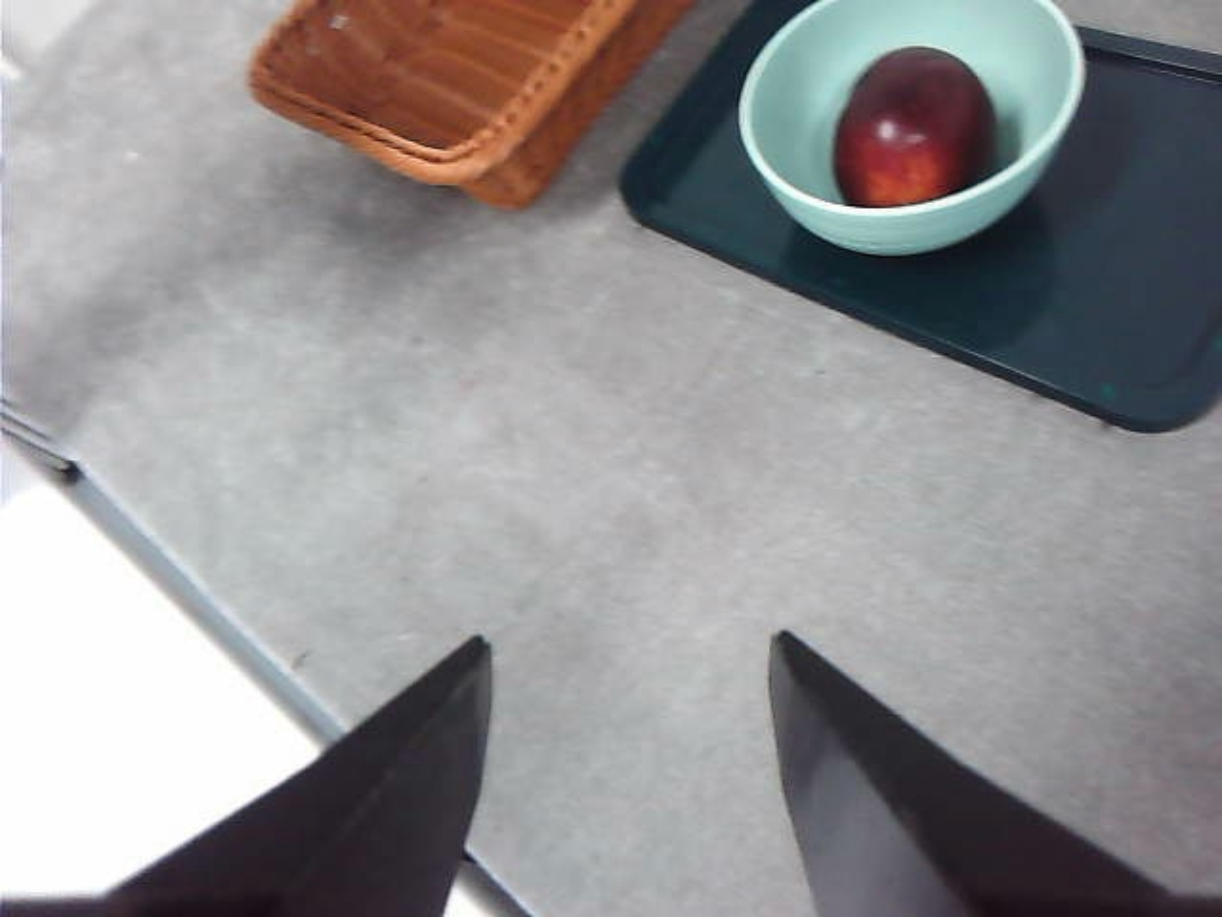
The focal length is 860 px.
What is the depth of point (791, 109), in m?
0.360
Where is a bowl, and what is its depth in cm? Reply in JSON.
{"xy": [802, 148], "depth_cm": 36.5}
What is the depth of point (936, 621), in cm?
29.5
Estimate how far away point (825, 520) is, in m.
0.321
